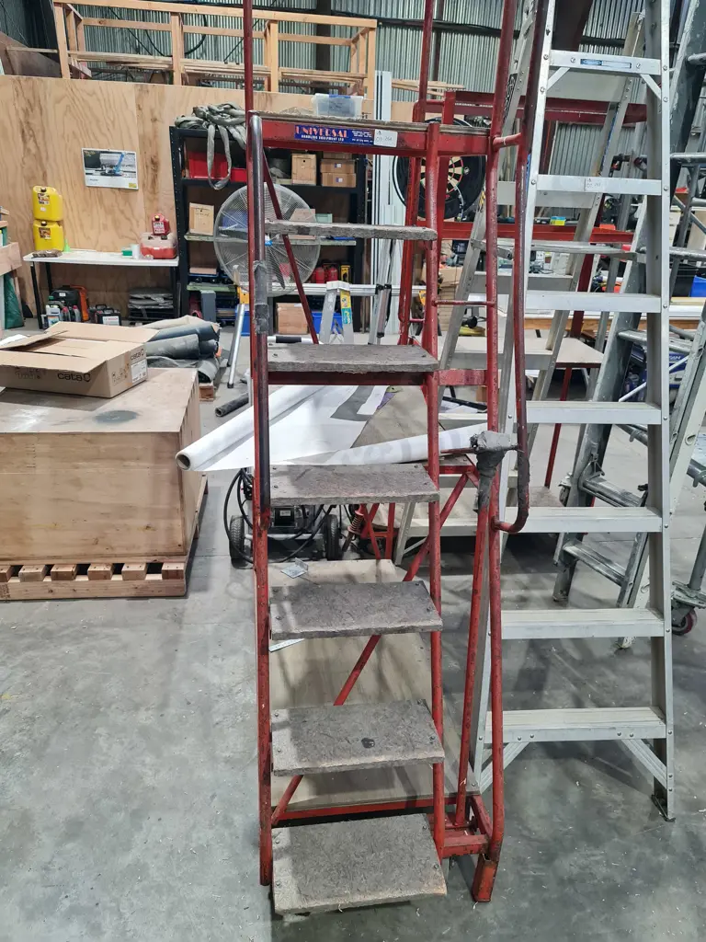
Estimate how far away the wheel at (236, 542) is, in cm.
313.8
